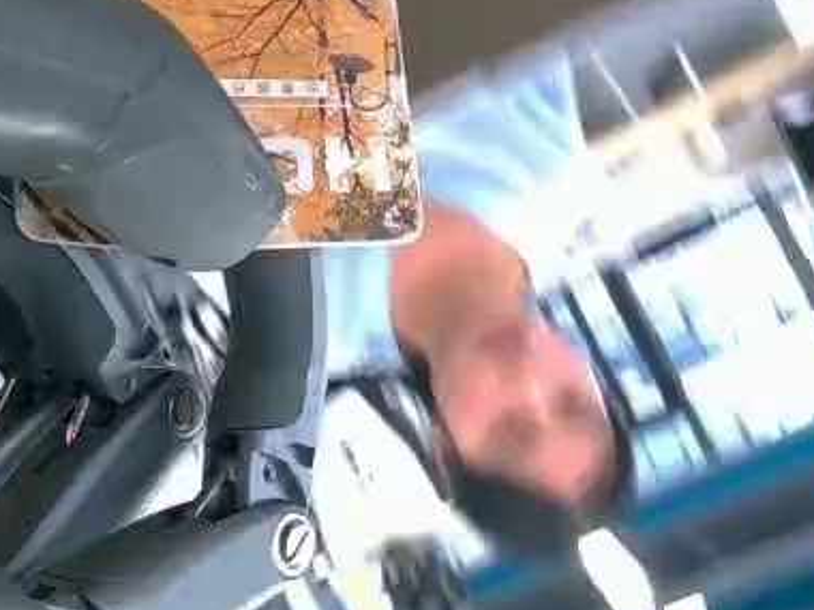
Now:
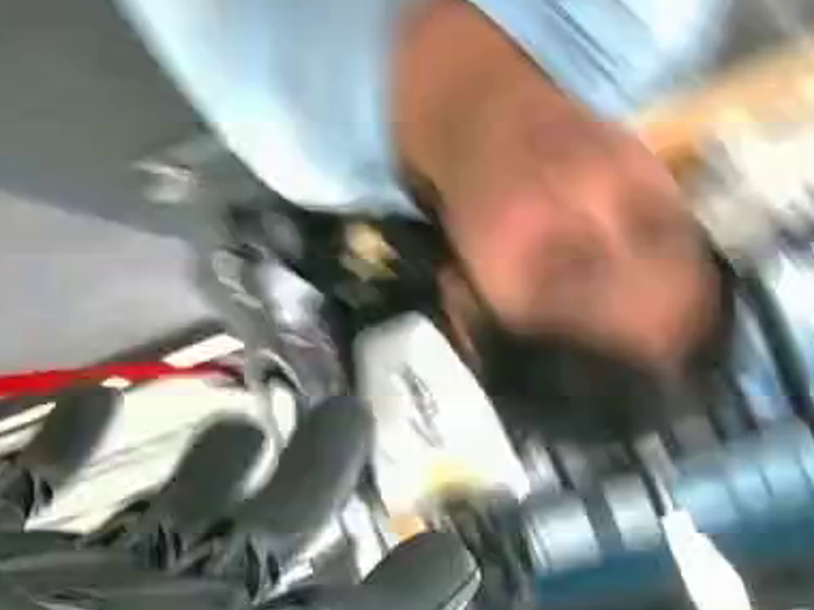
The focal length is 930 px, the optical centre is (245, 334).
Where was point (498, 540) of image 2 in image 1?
[433, 576]
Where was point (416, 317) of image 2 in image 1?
[347, 388]
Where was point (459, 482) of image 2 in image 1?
[397, 532]
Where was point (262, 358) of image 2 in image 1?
hidden
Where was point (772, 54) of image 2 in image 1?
[617, 121]
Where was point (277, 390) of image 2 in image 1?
hidden
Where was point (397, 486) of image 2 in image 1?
[346, 538]
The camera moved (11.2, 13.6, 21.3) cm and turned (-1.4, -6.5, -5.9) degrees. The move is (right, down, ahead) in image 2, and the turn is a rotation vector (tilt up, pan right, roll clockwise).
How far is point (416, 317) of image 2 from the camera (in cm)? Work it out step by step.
Match in image 1: (347, 388)
Lens distortion: small
With the camera's turn undone = (347, 388) rotated by (1.4, 6.5, 5.9) degrees = (450, 382)
Shift in y = 382 - 317 = 65 px
Pixels from centre = 382 - 334 = 48 px
Depth = (focal length * move down - pixels from centre * move ahead) / shift = (930 * 13.6 - 48 * 21.3) / 65 = (12648 - 1022.4) / 65 = 11625.6 / 65 = 178.9 cm
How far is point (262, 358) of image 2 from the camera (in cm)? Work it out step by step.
Match in image 1: hidden, so can't triangulate
Depth ≈ 200.5 cm
